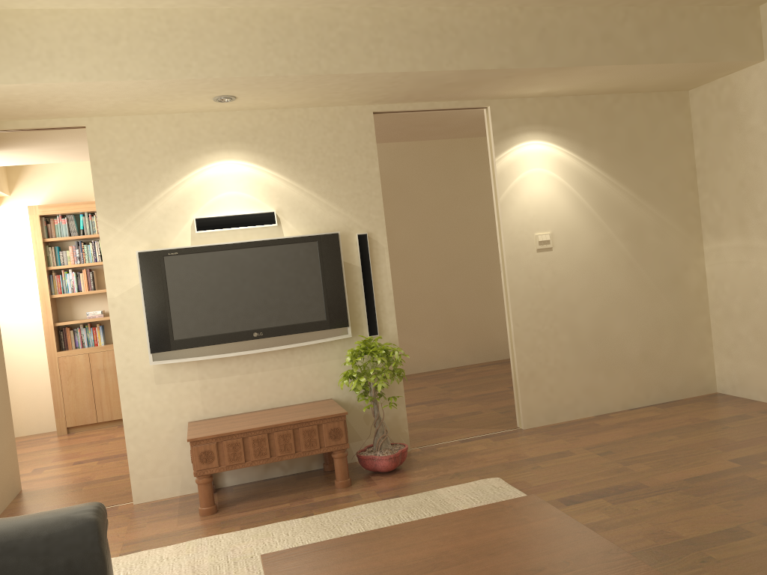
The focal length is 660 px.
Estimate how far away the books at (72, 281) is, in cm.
724.1
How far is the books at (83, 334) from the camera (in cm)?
731.4
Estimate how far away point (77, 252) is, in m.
7.252
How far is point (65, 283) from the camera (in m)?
7.215
